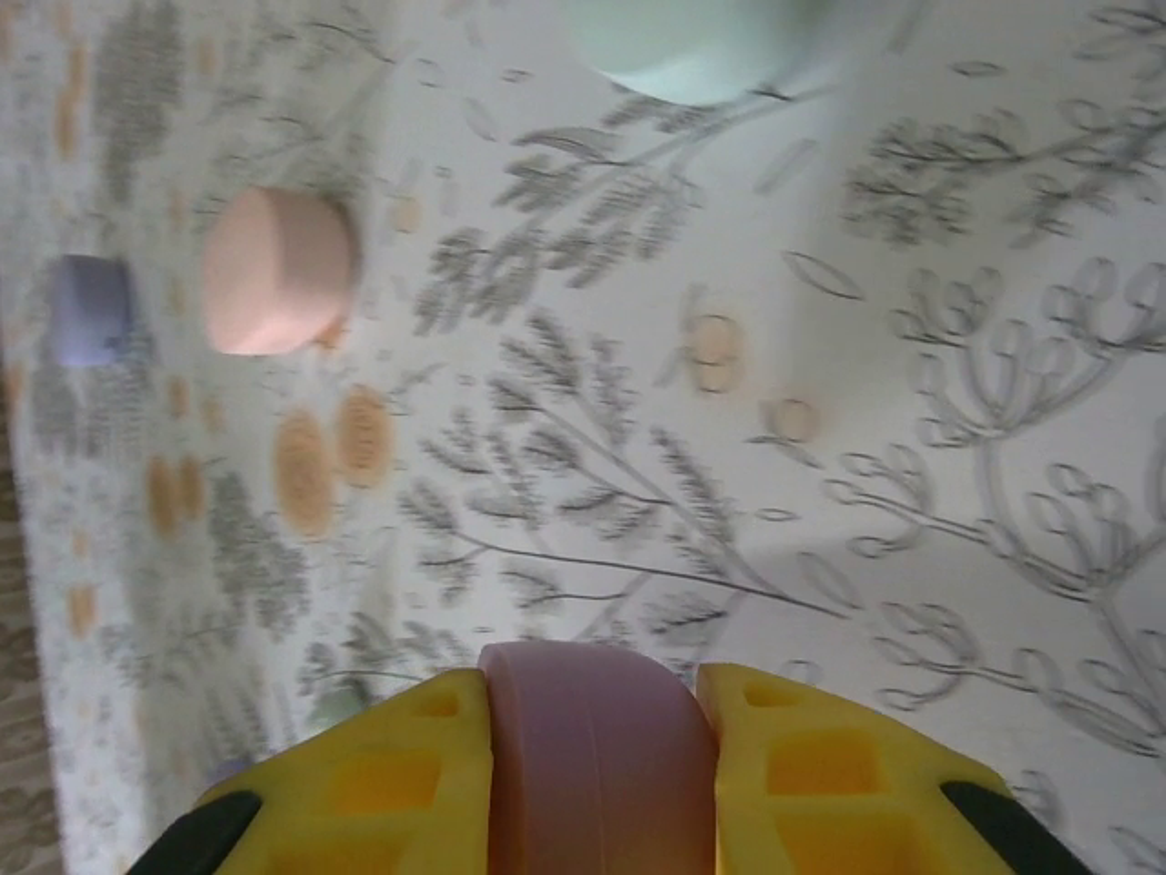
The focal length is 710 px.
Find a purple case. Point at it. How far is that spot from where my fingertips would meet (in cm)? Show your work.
Where the fingertips would meet: pixel (597, 708), depth ≈ 9.3 cm
Purple case: pixel (600, 720), depth ≈ 7.2 cm
Forward = object depth − fingertip depth = 7.2 − 9.3 = -2.1 cm
Right of the fingertips ≈ 0.0 cm
Down from the fingertips ≈ -0.7 cm
Distance = √(forward² + right² + down²) = √((-2.1)² + 0.0² + (-0.7)²) = 2.2 cm
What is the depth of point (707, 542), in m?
0.127
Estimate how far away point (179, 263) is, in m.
0.295
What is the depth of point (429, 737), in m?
0.073
